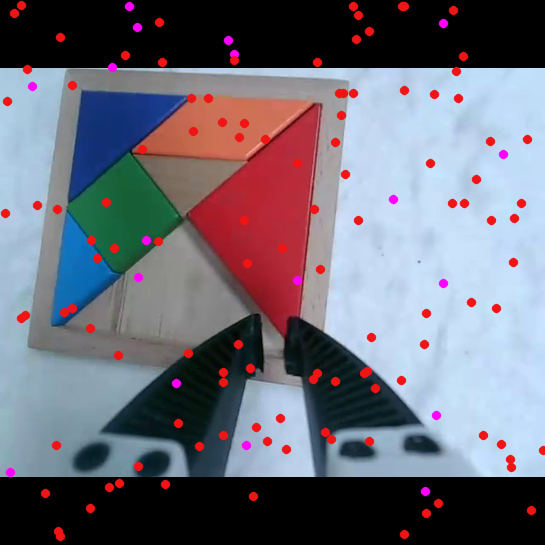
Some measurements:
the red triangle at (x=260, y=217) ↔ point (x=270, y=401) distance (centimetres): 7
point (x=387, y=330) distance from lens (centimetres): 15
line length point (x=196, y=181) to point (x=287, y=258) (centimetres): 5
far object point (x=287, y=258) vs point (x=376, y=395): point (x=287, y=258)
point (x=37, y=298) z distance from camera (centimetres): 16
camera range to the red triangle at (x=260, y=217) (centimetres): 16
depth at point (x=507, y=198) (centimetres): 15
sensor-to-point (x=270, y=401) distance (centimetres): 16
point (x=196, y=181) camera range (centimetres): 16
